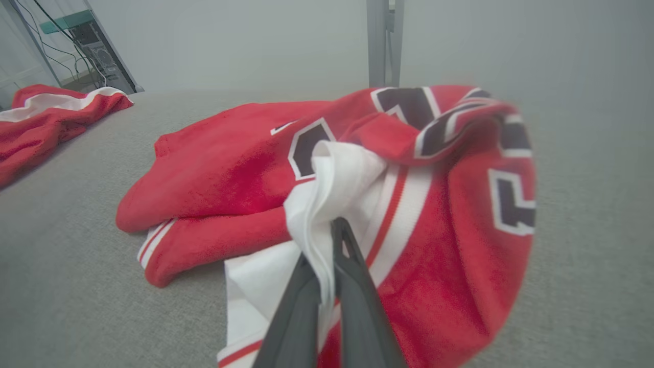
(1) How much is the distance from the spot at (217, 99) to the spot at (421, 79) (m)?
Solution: 0.425m.
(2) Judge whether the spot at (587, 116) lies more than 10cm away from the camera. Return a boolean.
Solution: True
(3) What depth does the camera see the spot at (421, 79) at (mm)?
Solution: 550mm.
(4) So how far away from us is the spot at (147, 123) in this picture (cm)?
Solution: 34.5cm.
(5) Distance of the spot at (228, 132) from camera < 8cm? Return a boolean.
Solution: False
